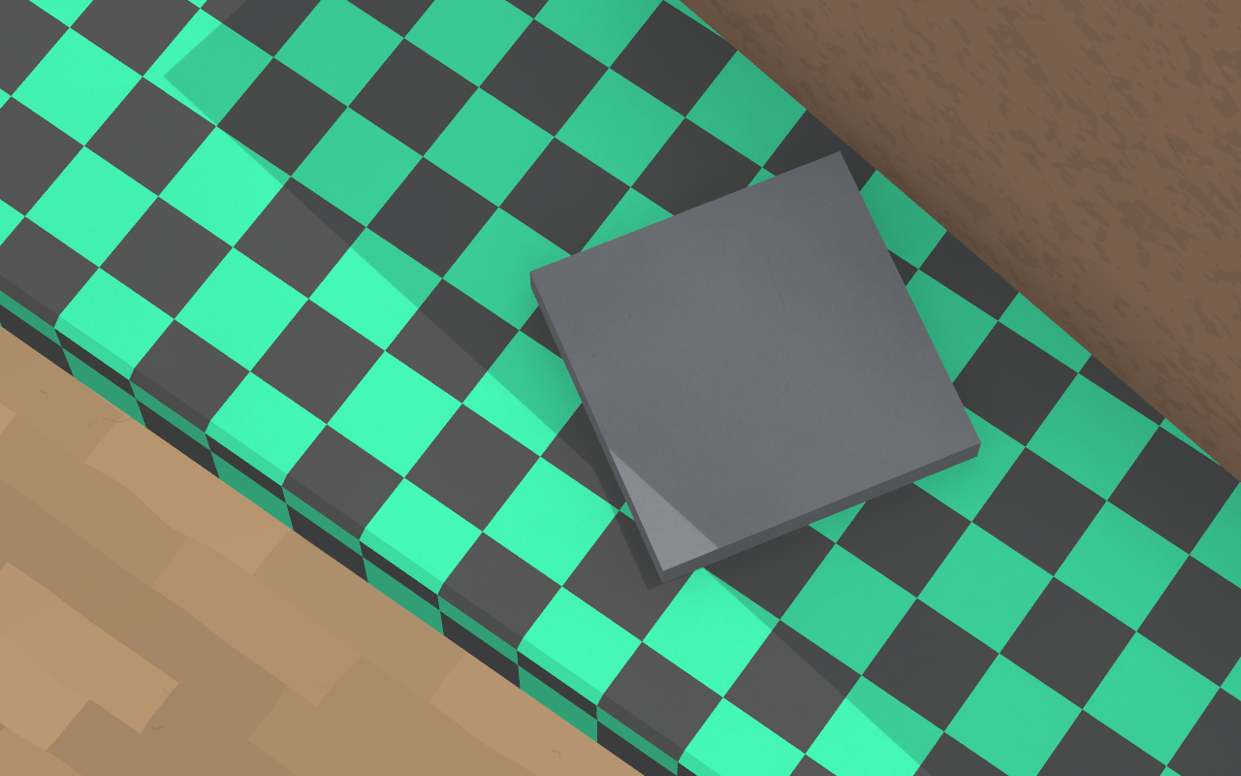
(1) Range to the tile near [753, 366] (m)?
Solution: 0.640 meters or so.
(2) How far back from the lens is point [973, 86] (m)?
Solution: Somewhere near 0.601 meters.
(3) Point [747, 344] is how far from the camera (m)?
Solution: It's 0.641 meters away.
